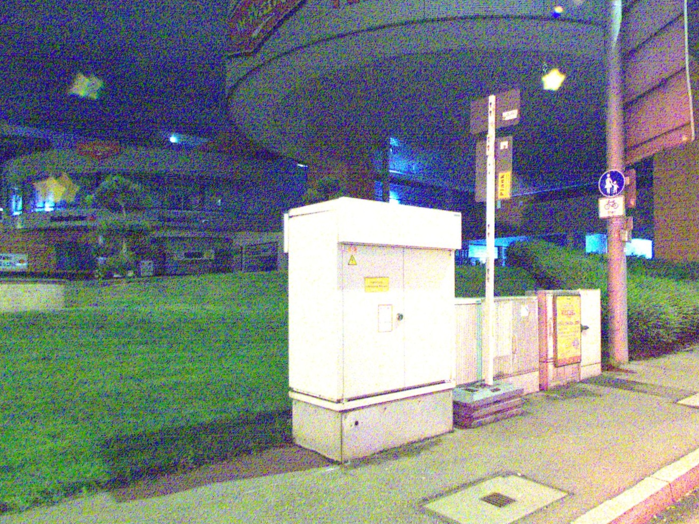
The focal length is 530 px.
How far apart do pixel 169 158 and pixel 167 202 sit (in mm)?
12472

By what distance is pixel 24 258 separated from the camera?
58091 millimetres

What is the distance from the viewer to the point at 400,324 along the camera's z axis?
4.24 m

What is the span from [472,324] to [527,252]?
1120 centimetres

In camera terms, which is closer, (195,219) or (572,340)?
(572,340)

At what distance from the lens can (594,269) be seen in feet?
38.4

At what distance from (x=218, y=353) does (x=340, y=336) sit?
299 centimetres

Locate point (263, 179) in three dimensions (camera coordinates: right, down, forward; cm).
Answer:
(-838, -785, 5363)

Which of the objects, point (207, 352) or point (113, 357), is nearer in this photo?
point (113, 357)

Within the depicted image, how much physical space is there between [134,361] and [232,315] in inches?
108

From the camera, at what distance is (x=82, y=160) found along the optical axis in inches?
1982

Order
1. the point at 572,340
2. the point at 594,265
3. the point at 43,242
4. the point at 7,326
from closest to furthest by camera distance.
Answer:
1. the point at 7,326
2. the point at 572,340
3. the point at 594,265
4. the point at 43,242

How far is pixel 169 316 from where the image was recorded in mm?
7820

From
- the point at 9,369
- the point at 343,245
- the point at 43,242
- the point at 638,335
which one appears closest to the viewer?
the point at 343,245

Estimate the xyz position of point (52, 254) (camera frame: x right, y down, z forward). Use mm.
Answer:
(-31455, -729, 59623)

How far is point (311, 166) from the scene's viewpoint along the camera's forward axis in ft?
164

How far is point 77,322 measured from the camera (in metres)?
6.63

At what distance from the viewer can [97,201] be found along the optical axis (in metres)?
12.7

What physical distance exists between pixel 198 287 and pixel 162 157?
1655 inches

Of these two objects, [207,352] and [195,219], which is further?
[195,219]

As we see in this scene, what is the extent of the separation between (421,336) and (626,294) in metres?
6.29

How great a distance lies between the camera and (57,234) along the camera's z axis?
2360 inches

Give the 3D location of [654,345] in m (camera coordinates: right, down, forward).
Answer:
(5.54, 1.46, 9.10)
